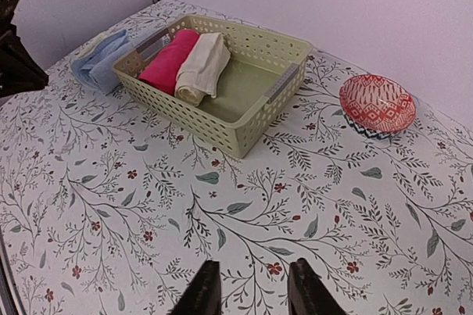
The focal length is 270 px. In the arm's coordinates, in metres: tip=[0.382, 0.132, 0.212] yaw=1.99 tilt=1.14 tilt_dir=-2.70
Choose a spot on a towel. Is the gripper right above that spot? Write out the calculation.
Towel: pixel (202, 69)
Where the gripper would land: (264, 302)
Gap right in the picture: about -0.088 m
Gap up in the picture: about 0.338 m
Picture right, in the arm's axes = (cos(yaw), sin(yaw)) = (cos(1.99), sin(1.99)) = (-0.407, 0.913)
Picture up, in the arm's axes = (-sin(yaw), cos(yaw)) = (-0.913, -0.407)
Move = gap right * picture right + gap up * picture up = -0.088 * (-0.407, 0.913) + 0.338 * (-0.913, -0.407) = (-0.273, -0.218) m
New position = tip + move = (0.382, 0.132) + (-0.273, -0.218) = (0.109, -0.086) m
Distance to move = sqrt((-0.273)^2 + (-0.218)^2) = 0.349 m
Lined up (within 0.02 m)? 0.349 >= 0.02, so no
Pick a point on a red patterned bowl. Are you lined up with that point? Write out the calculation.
Red patterned bowl: pixel (374, 101)
Where the gripper would land: (264, 302)
Gap right in the picture: about 0.189 m
Gap up in the picture: about 0.275 m
Picture right, in the arm's axes = (cos(yaw), sin(yaw)) = (cos(1.99), sin(1.99)) = (-0.407, 0.913)
Picture up, in the arm's axes = (-sin(yaw), cos(yaw)) = (-0.913, -0.407)
Move = gap right * picture right + gap up * picture up = 0.189 * (-0.407, 0.913) + 0.275 * (-0.913, -0.407) = (-0.328, 0.061) m
New position = tip + move = (0.382, 0.132) + (-0.328, 0.061) = (0.054, 0.193) m
Distance to move = sqrt((-0.328)^2 + 0.061^2) = 0.334 m
Lined up (within 0.02 m)? 0.334 >= 0.02, so no
